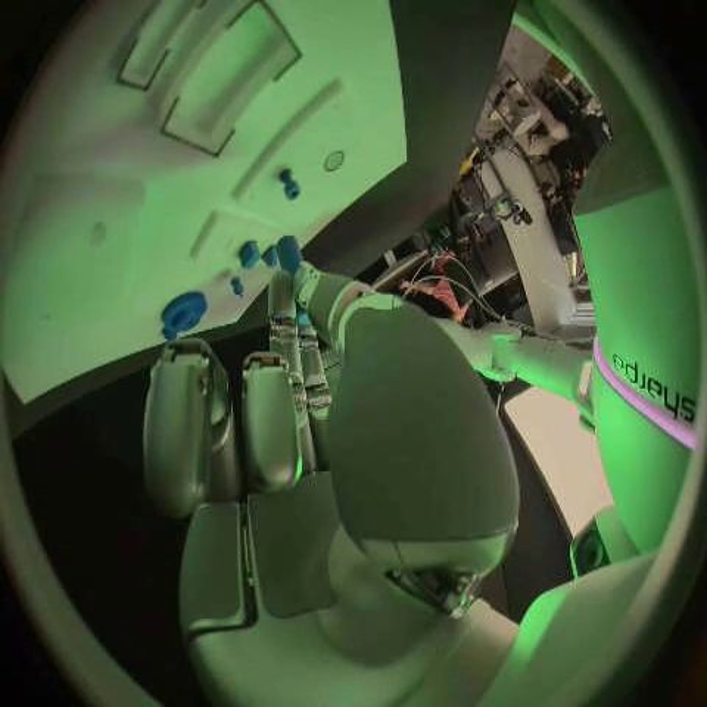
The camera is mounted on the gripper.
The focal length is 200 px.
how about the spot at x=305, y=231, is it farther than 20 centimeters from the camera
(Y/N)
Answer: Y
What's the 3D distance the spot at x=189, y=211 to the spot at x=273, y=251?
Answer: 11.8 centimeters
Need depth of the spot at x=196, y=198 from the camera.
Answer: 10.7 centimeters
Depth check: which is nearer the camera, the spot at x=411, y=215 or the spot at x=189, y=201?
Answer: the spot at x=189, y=201
